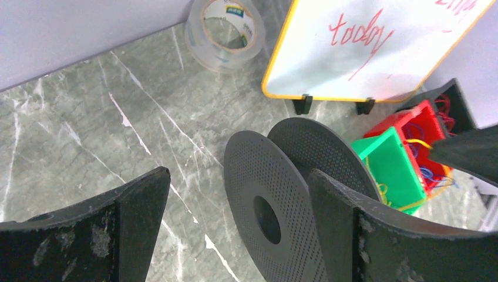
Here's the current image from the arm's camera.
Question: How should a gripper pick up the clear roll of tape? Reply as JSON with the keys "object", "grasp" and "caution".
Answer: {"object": "clear roll of tape", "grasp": "pinch the ring wall with one finger inside the hole and one outside", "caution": "squeeze gently and avoid touching any loose sticky end"}

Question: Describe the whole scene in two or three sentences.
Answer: A grey surface with white, marble-like veins holds a clear roll of tape, two dark textured discs and a small whiteboard with red handwriting on it. Red, green and black containers sit at the right, with some thin coloured strands in them. Dark gripper parts reach in from the edges of the view.

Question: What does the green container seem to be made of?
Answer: It seems to be made of plastic.

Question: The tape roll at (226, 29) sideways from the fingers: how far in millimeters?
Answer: left: 32 mm

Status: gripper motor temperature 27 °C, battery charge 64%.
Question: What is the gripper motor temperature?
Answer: The gripper motor temperature is 27 °C.

